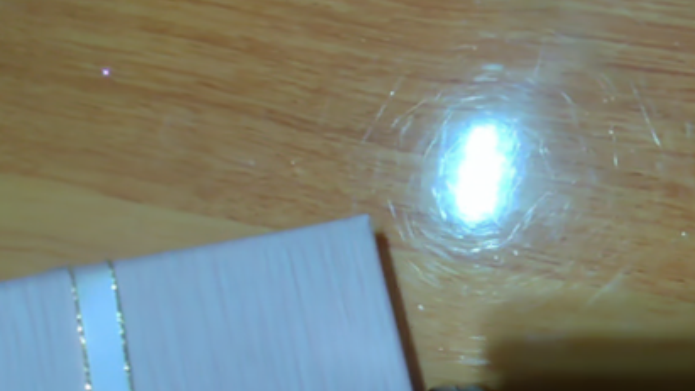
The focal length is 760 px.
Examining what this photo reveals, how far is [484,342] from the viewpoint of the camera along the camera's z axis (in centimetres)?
23.1

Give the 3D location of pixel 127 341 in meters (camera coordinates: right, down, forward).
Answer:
(-0.051, 0.033, 0.173)

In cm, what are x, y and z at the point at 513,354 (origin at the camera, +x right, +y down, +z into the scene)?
(5.0, 4.8, 23.0)

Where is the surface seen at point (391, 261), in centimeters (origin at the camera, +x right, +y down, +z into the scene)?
(1.4, 2.1, 23.9)

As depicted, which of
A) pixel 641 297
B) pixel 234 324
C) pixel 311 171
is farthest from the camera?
pixel 311 171

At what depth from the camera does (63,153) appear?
26.2 cm

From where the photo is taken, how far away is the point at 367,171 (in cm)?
24.3

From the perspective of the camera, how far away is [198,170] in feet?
0.830

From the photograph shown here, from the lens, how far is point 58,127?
26.3 cm

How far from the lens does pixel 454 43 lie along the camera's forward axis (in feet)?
0.790

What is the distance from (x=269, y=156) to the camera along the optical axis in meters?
0.249

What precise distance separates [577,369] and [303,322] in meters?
0.093

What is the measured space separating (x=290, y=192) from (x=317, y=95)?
32 millimetres

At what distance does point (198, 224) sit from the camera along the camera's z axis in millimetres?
251

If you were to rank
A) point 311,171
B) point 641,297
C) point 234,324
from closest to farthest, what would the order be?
point 234,324
point 641,297
point 311,171

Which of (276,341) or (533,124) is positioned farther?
(533,124)

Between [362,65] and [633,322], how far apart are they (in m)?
0.113

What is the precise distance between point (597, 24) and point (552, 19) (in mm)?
13

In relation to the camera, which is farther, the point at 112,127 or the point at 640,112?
the point at 112,127

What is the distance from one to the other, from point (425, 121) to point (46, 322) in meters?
0.127

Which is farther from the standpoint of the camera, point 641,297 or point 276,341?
point 641,297

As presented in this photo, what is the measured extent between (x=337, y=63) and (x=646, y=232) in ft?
0.351

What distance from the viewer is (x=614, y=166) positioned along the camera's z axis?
0.751 ft
